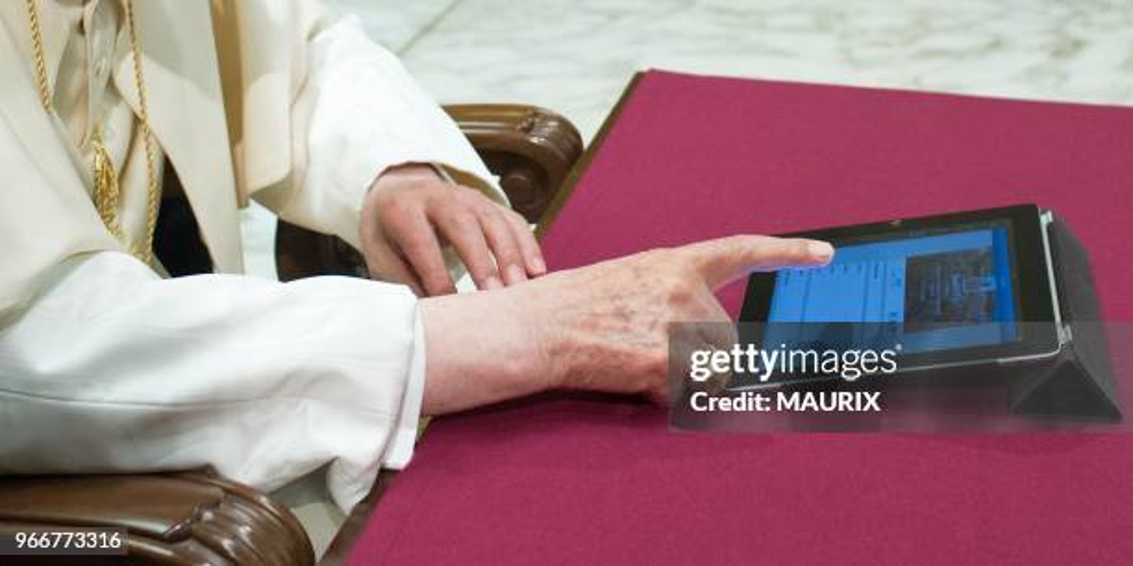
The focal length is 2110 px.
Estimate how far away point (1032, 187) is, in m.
1.753
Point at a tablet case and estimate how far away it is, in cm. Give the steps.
Pixel: (1082, 350)
Opposite edges: (1065, 222), (1069, 417)
Span in pixels = √((1069 - 1065)² + (417 - 222)²) = 195 px
True span ≈ 12.8 cm
Distance from the camera = focal length · true span / span in pixels = 2110 · 12.8 / 195 = 138.5 cm
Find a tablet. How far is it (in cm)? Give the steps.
Pixel: (919, 291)
Opposite edges: (745, 306), (1052, 280)
Span in pixels = √((1052 - 745)² + (306 - 280)²) = 308 px
True span ≈ 21.2 cm
Distance from the camera = focal length · true span / span in pixels = 2110 · 21.2 / 308 = 145.2 cm
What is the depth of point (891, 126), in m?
1.912
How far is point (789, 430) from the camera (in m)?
1.425
